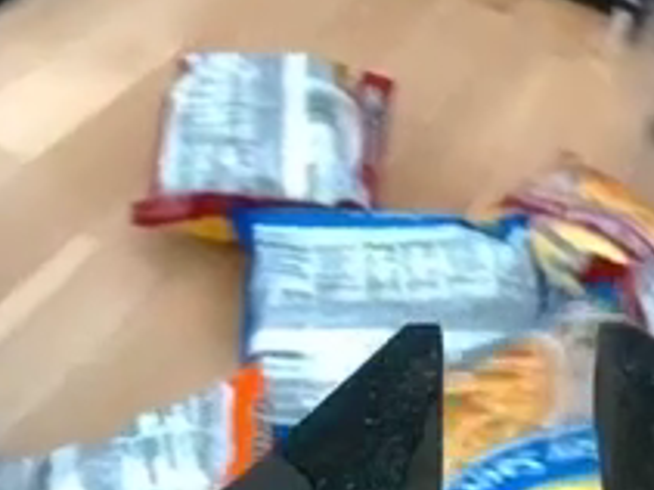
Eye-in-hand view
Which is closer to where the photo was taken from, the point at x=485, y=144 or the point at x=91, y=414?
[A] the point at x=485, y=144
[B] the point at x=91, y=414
[B] the point at x=91, y=414
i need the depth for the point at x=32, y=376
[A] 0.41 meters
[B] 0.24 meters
[A] 0.41 meters
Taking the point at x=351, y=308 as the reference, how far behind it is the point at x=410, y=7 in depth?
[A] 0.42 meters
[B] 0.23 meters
[B] 0.23 meters
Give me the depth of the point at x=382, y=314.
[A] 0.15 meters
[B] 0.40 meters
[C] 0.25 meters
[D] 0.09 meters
[B] 0.40 meters
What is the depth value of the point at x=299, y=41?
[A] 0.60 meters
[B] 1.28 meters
[A] 0.60 meters
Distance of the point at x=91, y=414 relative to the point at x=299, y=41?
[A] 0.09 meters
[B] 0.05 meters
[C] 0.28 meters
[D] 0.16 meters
[C] 0.28 meters
